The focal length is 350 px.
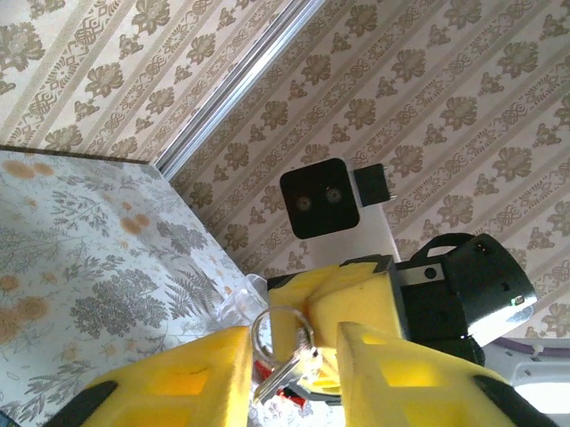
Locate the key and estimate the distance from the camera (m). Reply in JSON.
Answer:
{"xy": [283, 378], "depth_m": 0.124}

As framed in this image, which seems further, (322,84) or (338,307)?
(322,84)

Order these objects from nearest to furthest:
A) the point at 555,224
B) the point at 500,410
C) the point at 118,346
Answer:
the point at 500,410, the point at 118,346, the point at 555,224

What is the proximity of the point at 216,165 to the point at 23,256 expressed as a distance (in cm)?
49.3

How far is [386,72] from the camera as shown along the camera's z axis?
721mm

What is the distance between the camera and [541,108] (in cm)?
63.9

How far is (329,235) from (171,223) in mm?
580

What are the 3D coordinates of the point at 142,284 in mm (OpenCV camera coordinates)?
(-226, 110, 539)

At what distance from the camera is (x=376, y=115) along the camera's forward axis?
2.405 ft

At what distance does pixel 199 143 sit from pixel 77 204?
1.209 ft

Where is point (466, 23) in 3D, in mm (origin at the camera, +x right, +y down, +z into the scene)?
(347, -372, 669)

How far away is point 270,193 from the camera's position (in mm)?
819

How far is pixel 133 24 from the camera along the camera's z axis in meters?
0.530

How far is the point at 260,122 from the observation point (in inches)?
32.18

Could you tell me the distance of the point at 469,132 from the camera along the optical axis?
679mm

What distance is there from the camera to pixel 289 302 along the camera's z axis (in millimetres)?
123

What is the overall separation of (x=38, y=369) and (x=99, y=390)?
1.257ft

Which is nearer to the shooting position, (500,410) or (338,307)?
(500,410)
